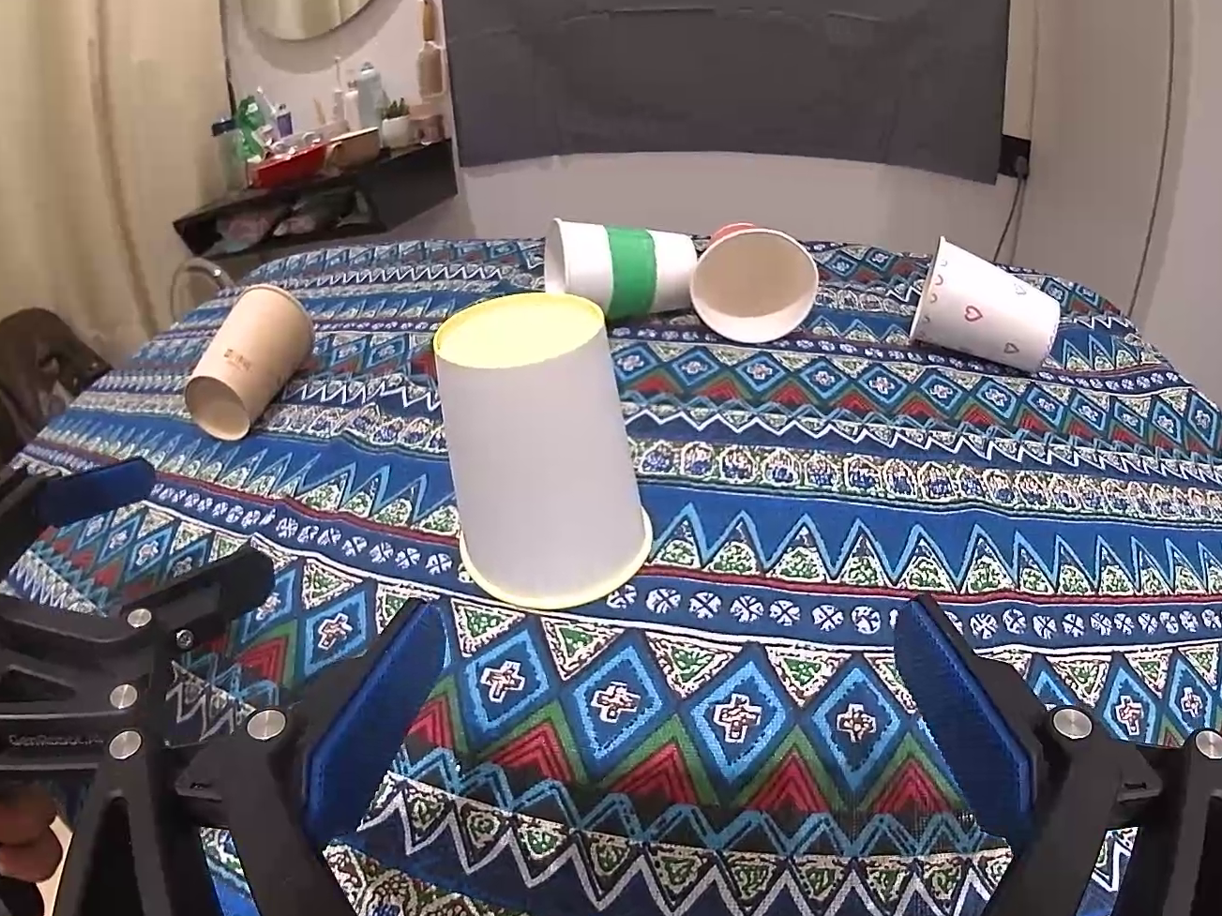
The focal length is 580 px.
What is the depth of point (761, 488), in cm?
24.5
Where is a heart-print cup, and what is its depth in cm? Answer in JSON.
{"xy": [978, 308], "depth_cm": 30.6}
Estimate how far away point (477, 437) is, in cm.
16.3
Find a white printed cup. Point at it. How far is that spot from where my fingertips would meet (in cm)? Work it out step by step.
Where the fingertips would meet: pixel (665, 604), depth ≈ 12.9 cm
White printed cup: pixel (754, 283), depth ≈ 34.8 cm
Ahead = object depth - fingertip depth = 34.8 - 12.9 = 21.9 cm
Right of the fingertips ≈ 5.7 cm
Down from the fingertips ≈ -13.8 cm
Distance = √(ahead² + right² + down²) = √(21.9² + 5.7² + (-13.8)²) = 26.5 cm
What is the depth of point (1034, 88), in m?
0.82
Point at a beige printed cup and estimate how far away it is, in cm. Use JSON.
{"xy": [264, 337], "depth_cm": 28.6}
